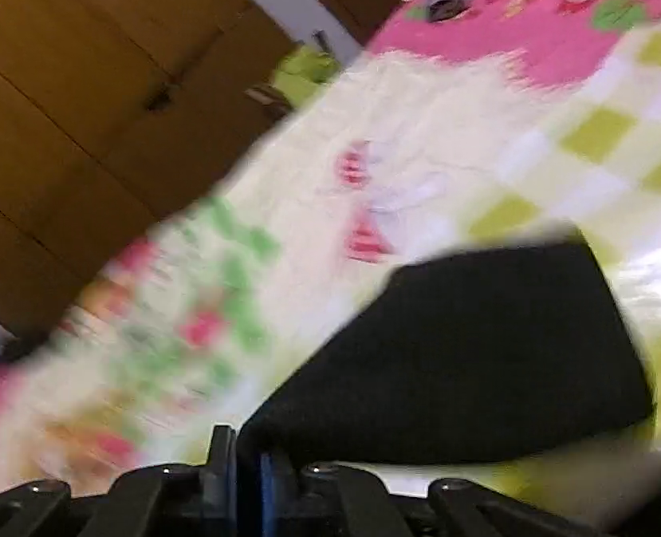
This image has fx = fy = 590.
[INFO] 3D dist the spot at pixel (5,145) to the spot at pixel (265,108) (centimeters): 104.1
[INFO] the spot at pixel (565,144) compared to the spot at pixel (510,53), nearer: spot at pixel (565,144)
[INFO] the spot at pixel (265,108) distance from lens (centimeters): 213.4
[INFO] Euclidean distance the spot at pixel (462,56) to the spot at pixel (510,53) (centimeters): 10.6
